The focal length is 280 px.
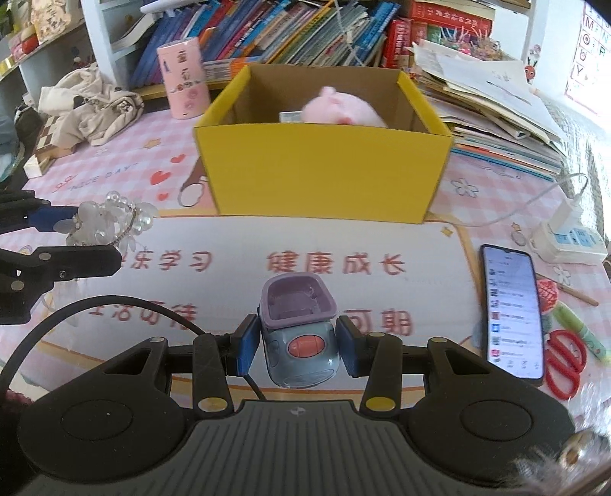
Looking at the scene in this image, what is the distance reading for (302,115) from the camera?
0.245 meters

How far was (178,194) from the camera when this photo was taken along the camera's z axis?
360mm

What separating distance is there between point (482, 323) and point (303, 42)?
0.614 m

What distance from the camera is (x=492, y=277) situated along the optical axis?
0.827 feet

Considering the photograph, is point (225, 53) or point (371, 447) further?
point (225, 53)

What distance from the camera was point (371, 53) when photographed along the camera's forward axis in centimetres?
50.4

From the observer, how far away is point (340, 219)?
0.318m

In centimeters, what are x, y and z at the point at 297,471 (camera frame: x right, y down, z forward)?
(0.1, 3.6, 3.8)

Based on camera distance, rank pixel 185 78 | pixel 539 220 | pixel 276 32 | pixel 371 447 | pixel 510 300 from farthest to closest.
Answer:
pixel 276 32
pixel 185 78
pixel 539 220
pixel 510 300
pixel 371 447

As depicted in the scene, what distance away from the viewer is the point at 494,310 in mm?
229

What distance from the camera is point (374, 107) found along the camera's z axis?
39.5cm

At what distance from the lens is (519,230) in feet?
0.999

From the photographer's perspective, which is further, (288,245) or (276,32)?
(276,32)

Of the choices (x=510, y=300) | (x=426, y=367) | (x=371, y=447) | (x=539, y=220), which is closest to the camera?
(x=371, y=447)

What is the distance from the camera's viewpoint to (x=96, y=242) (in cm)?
13.8

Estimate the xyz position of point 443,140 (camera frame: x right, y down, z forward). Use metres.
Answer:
(0.135, -0.104, 0.219)

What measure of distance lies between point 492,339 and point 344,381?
5.75 inches

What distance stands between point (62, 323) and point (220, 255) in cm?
21.5

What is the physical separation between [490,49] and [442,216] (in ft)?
1.597

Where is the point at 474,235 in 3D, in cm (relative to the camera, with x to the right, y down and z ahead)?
(22.1, -2.4, 30.0)

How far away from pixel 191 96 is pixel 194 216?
0.999 feet

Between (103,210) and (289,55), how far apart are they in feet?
1.864

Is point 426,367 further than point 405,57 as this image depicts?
No
